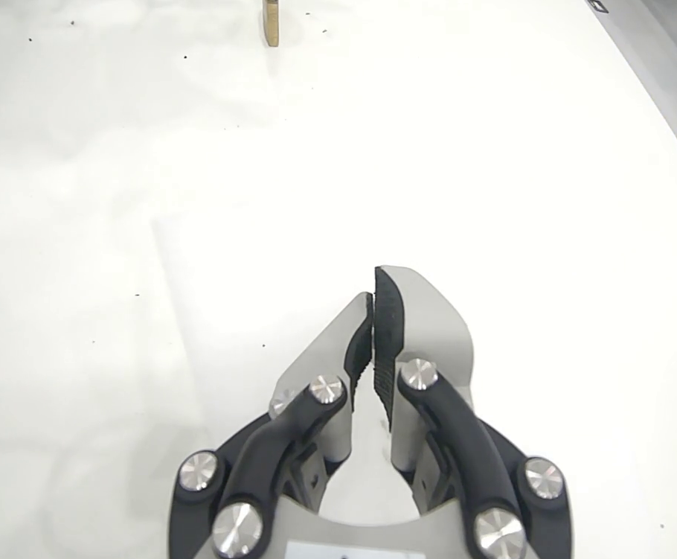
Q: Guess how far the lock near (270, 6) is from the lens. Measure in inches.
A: 10.5
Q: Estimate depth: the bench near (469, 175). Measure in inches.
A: 10.5
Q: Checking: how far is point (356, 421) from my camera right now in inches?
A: 7.4
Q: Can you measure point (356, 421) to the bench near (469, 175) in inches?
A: 7.7
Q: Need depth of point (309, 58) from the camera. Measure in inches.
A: 11.3
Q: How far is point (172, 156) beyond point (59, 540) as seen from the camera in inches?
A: 3.3
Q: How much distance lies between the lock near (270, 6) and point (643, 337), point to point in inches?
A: 14.5
